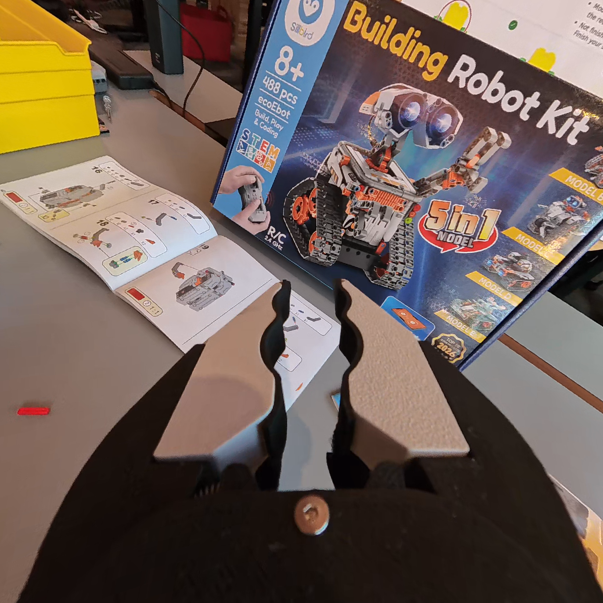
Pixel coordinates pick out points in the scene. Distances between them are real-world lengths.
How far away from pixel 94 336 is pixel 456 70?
34.6 centimetres

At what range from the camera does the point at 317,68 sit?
0.852 feet

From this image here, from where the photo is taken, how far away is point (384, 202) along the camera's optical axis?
0.263m

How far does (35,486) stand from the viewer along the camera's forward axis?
0.600 feet

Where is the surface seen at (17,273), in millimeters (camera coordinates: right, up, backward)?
(-240, 23, -267)

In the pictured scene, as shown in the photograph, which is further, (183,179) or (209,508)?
(183,179)

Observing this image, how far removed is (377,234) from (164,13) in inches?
22.31

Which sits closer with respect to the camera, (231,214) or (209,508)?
(209,508)

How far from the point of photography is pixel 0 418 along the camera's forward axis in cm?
20.0

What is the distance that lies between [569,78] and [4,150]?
0.563 metres

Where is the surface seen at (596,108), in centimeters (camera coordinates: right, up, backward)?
(19.8, 12.9, -19.1)

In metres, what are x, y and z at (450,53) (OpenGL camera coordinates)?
(0.111, 0.182, -0.217)

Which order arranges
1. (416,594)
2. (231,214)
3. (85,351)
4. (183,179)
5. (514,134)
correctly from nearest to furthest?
(416,594) < (514,134) < (85,351) < (231,214) < (183,179)

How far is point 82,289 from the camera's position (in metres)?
0.271

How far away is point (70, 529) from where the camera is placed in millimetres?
53

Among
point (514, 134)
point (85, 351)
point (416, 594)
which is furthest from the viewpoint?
point (85, 351)

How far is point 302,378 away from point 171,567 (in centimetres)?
22.1

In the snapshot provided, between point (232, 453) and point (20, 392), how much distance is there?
0.758ft

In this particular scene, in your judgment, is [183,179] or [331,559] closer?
[331,559]

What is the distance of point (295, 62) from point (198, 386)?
0.980 ft

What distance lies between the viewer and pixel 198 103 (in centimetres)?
54.2

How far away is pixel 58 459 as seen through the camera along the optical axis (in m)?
0.193

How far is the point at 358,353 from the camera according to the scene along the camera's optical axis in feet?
0.301
